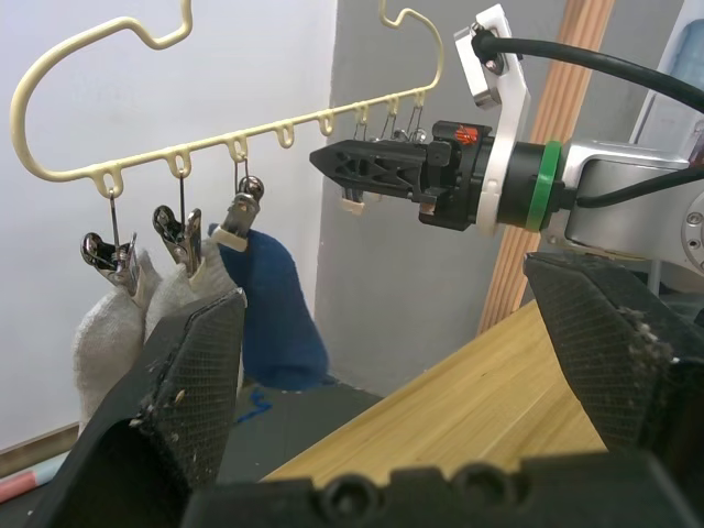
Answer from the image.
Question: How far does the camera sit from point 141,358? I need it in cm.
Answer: 7.2 cm

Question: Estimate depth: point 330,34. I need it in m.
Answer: 0.962 m

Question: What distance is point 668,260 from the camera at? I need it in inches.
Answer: 8.6 in

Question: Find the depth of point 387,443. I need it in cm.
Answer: 38.0 cm

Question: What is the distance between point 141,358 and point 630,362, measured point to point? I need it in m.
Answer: 0.079 m

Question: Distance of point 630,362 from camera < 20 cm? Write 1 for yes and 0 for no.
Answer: 1

